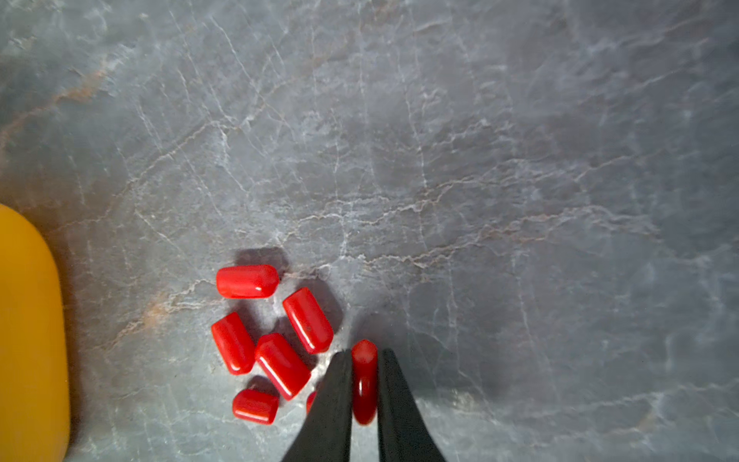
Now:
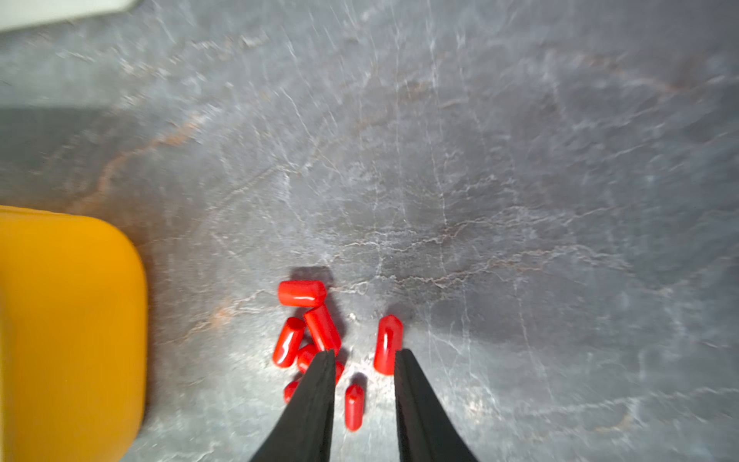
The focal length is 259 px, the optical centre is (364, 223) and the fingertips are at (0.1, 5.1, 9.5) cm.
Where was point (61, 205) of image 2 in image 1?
out of view
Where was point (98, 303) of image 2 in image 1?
out of view
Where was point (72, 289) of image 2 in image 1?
out of view
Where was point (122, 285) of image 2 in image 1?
[30, 281]
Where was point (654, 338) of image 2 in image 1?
[685, 319]
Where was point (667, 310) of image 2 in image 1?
[703, 283]
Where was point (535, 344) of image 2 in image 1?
[538, 332]
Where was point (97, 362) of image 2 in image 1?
out of view
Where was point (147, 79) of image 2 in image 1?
[39, 13]
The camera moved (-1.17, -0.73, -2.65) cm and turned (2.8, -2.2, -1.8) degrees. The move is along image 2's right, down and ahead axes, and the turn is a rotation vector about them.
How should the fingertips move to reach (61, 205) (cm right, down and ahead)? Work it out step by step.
Same point in image 1: out of view, so can't triangulate
Depth ~ 17.3 cm
Right of the camera = (x - centre x) * depth / focal length = (61 - 364) * 17.3 / 259 = -20.2 cm
Down from the camera = (y - centre y) * depth / focal length = (205 - 223) * 17.3 / 259 = -1.2 cm
Offset = (right, down, depth) - fingertips = (-20.2, -1.2, 17.3) - (0.1, 5.1, 9.5) = (-20.3, -6.3, 7.8) cm
Would the fingertips close on that exact spot? no
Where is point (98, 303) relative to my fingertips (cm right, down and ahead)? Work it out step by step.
Same point in image 1: out of view, so can't triangulate
Depth ~ 12.6 cm
Right of the camera ~ -13.0 cm
Down from the camera ~ 3.6 cm
Offset = (right, down, depth) - fingertips = (-13.0, 3.6, 12.6) - (0.1, 5.1, 9.5) = (-13.1, -1.5, 3.1) cm
Would the fingertips close on that exact spot? no
